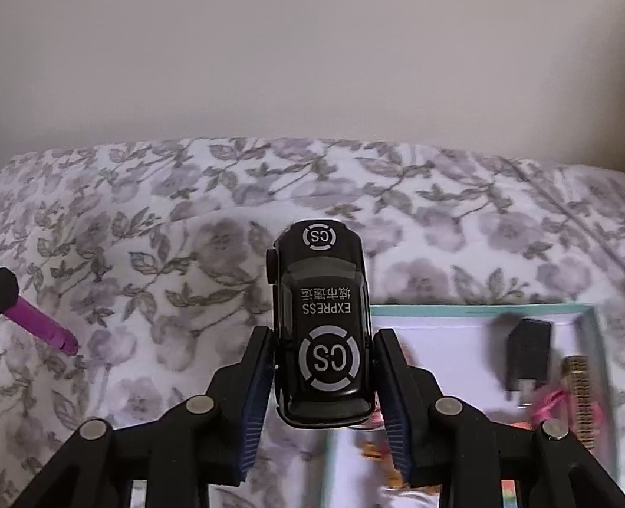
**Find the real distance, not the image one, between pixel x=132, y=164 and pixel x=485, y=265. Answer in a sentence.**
From pixel x=132, y=164 to pixel x=485, y=265 it is 513 mm.

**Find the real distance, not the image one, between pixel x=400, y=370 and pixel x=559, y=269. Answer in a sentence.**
From pixel x=400, y=370 to pixel x=559, y=269 it is 317 mm.

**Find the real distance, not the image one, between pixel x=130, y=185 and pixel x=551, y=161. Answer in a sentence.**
From pixel x=130, y=185 to pixel x=551, y=161 it is 610 mm.

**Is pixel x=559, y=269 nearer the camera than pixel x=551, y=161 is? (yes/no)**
Yes.

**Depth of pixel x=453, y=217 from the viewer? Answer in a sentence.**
Pixel x=453, y=217 has a depth from the camera of 369 mm.

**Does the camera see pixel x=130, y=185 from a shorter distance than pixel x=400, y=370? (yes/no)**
No.

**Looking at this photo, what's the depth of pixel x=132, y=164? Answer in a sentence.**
The camera sees pixel x=132, y=164 at a depth of 513 mm.

